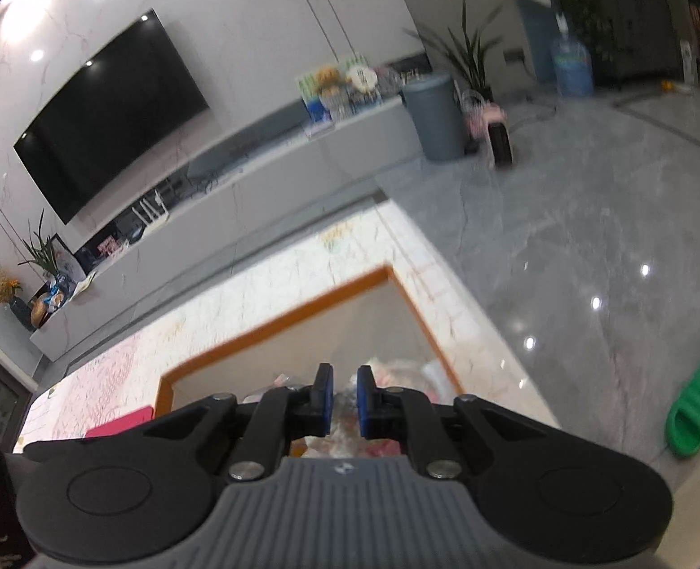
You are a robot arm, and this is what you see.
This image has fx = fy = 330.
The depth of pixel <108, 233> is 170.8 centimetres.
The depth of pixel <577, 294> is 68.8 centimetres.
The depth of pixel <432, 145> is 139.0 centimetres.
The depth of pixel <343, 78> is 144.7 centimetres.
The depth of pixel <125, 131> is 131.5 centimetres.
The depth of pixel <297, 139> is 152.9 centimetres.
